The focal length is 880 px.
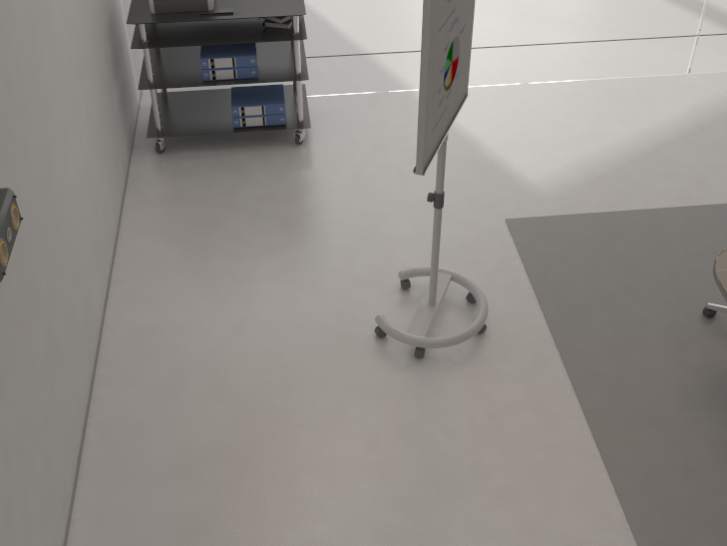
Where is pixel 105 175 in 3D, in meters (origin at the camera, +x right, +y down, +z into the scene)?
(-1.33, -0.50, 4.53)

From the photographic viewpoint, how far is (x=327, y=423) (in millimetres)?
3723

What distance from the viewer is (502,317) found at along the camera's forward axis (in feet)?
13.9

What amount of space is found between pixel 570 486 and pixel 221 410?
146 centimetres

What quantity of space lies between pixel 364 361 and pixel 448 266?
2.65 ft

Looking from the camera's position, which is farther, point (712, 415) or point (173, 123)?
point (173, 123)

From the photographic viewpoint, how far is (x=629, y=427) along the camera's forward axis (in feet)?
12.2

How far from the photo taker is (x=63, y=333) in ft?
11.4

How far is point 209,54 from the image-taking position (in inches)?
199

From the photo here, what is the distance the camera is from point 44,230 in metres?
3.29

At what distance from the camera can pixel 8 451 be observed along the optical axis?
272cm

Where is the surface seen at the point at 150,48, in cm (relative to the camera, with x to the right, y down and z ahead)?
(-120, -126, 491)

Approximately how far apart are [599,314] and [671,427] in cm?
71

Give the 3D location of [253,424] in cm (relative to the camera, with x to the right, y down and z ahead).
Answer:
(-46, 64, 372)

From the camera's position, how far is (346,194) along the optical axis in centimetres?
502

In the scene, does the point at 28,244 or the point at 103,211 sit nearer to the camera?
the point at 28,244

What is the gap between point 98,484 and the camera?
348cm

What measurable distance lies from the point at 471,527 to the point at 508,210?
6.79 ft

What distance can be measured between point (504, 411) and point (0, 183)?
2.19 meters

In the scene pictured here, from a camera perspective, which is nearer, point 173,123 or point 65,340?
point 65,340

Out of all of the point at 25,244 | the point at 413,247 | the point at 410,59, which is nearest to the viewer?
the point at 25,244

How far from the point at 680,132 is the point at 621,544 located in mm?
3101

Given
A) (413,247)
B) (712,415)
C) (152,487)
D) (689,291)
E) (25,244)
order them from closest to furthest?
1. (25,244)
2. (152,487)
3. (712,415)
4. (689,291)
5. (413,247)
